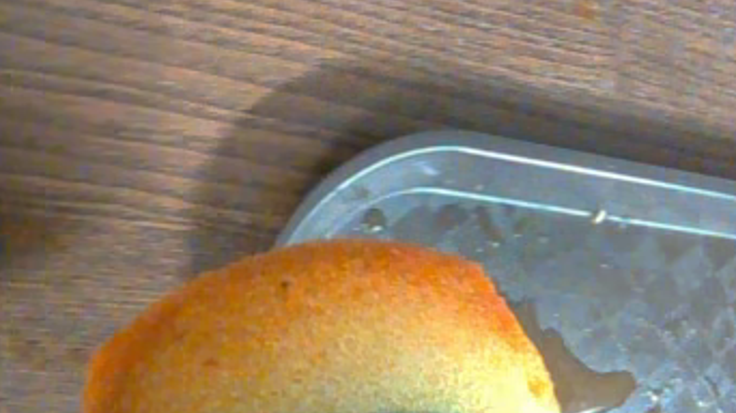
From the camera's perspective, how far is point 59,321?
160 millimetres

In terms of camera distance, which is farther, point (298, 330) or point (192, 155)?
point (192, 155)

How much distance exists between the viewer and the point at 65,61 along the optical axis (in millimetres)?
156

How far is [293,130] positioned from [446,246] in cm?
5.1

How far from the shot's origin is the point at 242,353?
3.04 inches

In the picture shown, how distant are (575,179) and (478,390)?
0.425ft

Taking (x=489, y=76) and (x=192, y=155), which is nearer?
(x=192, y=155)

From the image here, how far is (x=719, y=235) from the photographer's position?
21.7 centimetres

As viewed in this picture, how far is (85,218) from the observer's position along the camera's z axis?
0.160 m

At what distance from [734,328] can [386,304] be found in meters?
0.183

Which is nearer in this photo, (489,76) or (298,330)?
(298,330)

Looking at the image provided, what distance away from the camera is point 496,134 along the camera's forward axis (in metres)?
0.191

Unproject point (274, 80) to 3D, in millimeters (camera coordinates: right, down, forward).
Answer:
(-23, -30, 172)

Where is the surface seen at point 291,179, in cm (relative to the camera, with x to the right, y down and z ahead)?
(-1.9, -0.6, 17.5)

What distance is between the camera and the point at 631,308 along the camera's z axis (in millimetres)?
210

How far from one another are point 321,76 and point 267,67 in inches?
0.53

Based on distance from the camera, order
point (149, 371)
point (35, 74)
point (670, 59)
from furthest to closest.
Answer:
point (670, 59) > point (35, 74) > point (149, 371)

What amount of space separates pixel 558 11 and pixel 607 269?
7.3 centimetres

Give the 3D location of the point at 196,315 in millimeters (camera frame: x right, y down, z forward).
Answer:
(-20, 13, 81)

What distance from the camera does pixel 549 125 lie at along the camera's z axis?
19.6 centimetres

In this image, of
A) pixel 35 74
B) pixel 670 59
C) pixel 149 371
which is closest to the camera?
pixel 149 371

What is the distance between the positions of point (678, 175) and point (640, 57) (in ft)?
0.119

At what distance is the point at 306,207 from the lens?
0.176 meters
